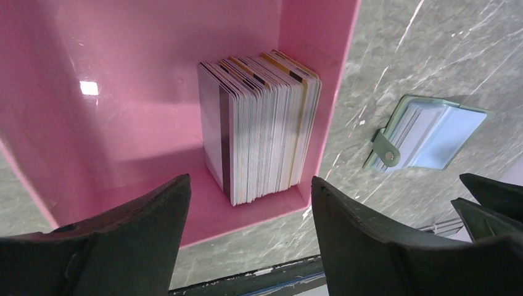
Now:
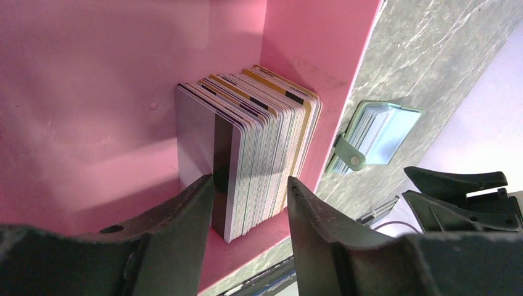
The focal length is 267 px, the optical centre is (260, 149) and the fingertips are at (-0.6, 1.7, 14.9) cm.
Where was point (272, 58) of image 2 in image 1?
[287, 43]
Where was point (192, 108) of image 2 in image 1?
[206, 82]
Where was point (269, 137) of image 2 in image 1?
[264, 107]
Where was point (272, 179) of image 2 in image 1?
[273, 151]
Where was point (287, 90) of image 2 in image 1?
[290, 70]
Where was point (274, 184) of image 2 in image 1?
[276, 157]
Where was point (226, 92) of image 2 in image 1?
[236, 70]
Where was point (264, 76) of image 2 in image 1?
[276, 58]
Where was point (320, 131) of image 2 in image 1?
[322, 109]
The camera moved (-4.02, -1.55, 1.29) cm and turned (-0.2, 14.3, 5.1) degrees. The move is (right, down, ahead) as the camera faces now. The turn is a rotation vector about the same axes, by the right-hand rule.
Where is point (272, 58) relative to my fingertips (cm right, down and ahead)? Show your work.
In image 1: (287, 43)
Lens distortion: small
With the camera's turn undone = (287, 43) rotated by (0.2, -14.3, -5.1) degrees = (210, 42)
Disparity in x = 210 − 272 = -62 px
Pixels from centre = 210 − 260 = -50 px
Depth = (focal length × move right − pixels from centre × move ahead) ÷ disparity = (267 × (-4.02) − (-50) × 1.29) ÷ (-62) = (-1073.34 − (-64.5)) ÷ (-62) = -1008.84 ÷ (-62) = 16.3 cm
Right of the camera = (x − centre x) × depth ÷ focal length = (272 − 260) × 16.3 ÷ 267 = 0.7 cm
Down from the camera = (y − centre y) × depth ÷ focal length = (58 − 149) × 16.3 ÷ 267 = -5.6 cm
Offset = (right, down, depth) − fingertips = (0.7, -5.6, 16.3) − (-0.6, 1.7, 14.9) = (1.3, -7.3, 1.4) cm
Between the fingers? no
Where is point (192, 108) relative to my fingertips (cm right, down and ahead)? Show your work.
In image 1: (206, 82)
Lens distortion: small
With the camera's turn undone = (206, 82) rotated by (0.2, -14.3, -5.1) degrees = (125, 84)
Disparity in x = 125 − 192 = -67 px
Pixels from centre = 125 − 260 = -135 px
Depth = (focal length × move right − pixels from centre × move ahead) ÷ disparity = (267 × (-4.02) − (-135) × 1.29) ÷ (-67) = (-1073.34 − (-174.15)) ÷ (-67) = -899.19 ÷ (-67) = 13.4 cm
Right of the camera = (x − centre x) × depth ÷ focal length = (192 − 260) × 13.4 ÷ 267 = -3.4 cm
Down from the camera = (y − centre y) × depth ÷ focal length = (108 − 149) × 13.4 ÷ 267 = -2.1 cm
Offset = (right, down, depth) − fingertips = (-3.4, -2.1, 13.4) − (-0.6, 1.7, 14.9) = (-2.8, -3.8, -1.5) cm
Between the fingers? no
